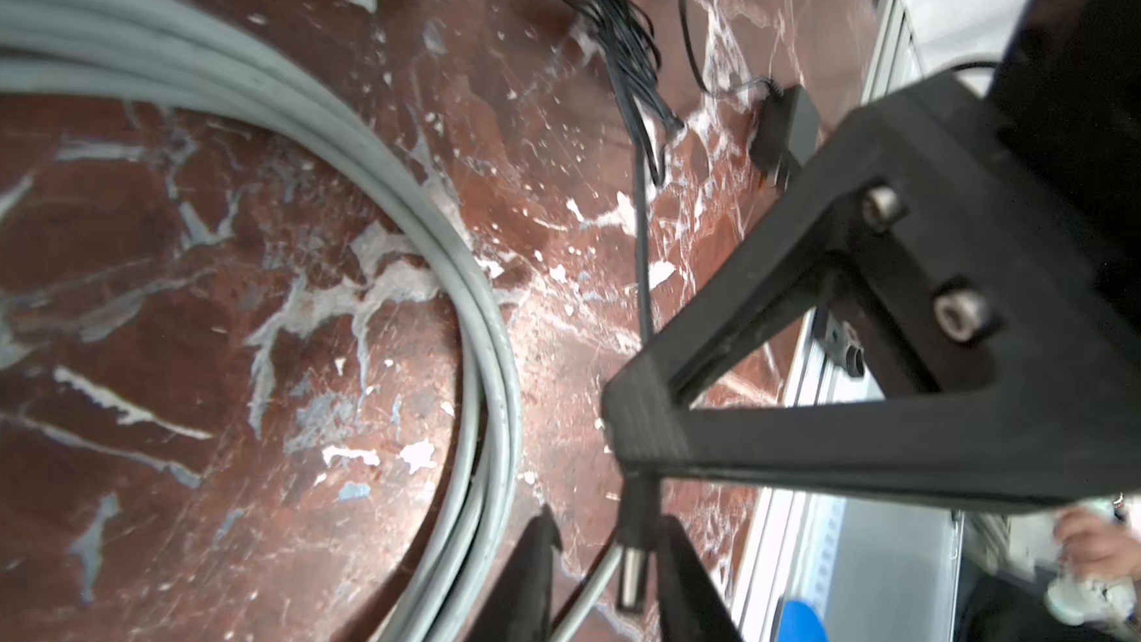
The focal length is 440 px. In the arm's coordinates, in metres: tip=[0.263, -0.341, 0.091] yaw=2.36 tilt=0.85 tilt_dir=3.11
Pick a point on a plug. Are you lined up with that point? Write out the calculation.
Plug: at (634, 567)
Where the gripper would land, going straight down: (601, 544)
Error right in the picture ≈ -0.002 m
Error up in the picture ≈ 0.001 m
Picture right, in the arm's axes = (cos(yaw), sin(yaw)) = (cos(2.36), sin(2.36)) = (-0.710, 0.704)
Picture up, in the arm's axes = (-sin(yaw), cos(yaw)) = (-0.704, -0.710)
Move = error right × picture right + error up × picture up = -0.002 × (-0.710, 0.704) + 0.001 × (-0.704, -0.710) = (0.001, -0.002) m
Goal = tip + move = (0.263, -0.341) + (0.001, -0.002) = (0.264, -0.343) m
Length of the move = √(0.001² + (-0.002)²) = 0.002 m
Lined up (within 0.02 m)? 0.002 < 0.02, so yes
